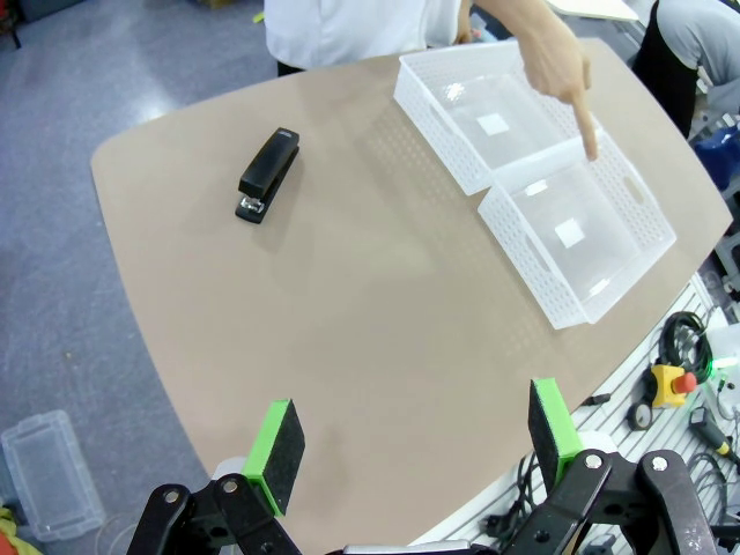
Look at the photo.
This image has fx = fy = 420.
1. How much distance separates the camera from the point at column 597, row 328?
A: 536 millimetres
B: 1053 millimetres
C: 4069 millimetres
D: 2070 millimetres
A
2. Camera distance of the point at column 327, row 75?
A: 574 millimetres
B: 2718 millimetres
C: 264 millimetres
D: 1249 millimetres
A
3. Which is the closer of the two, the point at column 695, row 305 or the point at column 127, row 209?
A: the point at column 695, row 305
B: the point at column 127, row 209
B
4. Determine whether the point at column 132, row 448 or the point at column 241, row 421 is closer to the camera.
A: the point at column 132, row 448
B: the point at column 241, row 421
B
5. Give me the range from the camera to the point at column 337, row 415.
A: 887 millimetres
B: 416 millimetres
B
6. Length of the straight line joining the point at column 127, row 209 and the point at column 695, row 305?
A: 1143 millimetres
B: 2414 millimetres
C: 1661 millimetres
A
